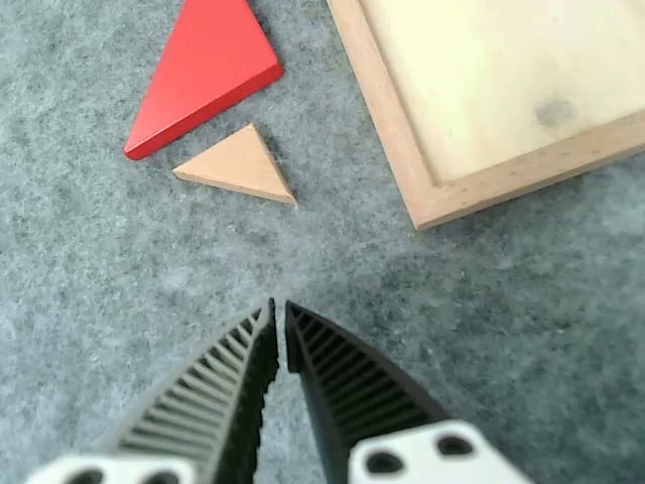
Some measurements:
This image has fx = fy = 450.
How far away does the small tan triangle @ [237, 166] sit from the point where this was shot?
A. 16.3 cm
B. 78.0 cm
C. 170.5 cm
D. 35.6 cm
A. 16.3 cm
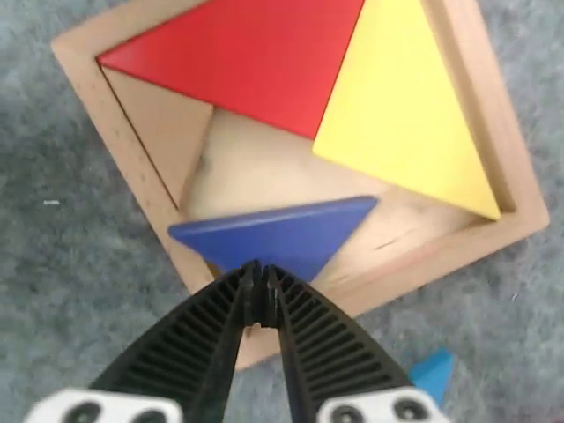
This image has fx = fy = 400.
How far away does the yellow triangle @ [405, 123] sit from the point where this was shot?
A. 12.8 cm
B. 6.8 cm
A. 12.8 cm
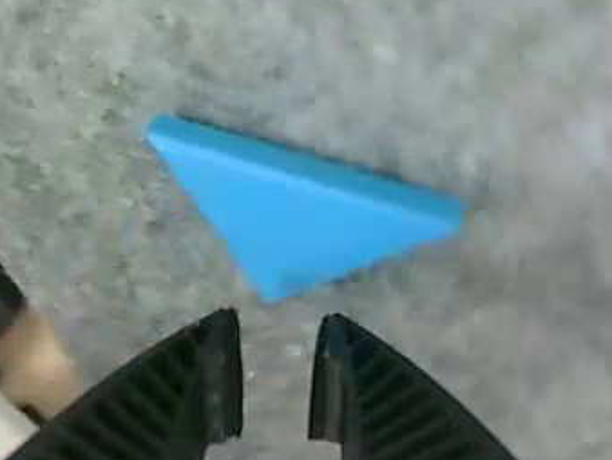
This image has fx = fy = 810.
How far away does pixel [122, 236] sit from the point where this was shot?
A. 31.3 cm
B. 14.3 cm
B. 14.3 cm
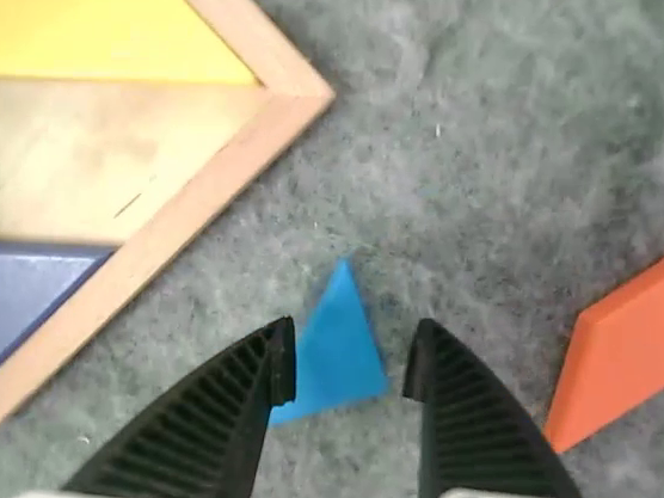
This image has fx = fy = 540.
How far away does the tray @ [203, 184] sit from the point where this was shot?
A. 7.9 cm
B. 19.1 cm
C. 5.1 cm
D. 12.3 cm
D. 12.3 cm
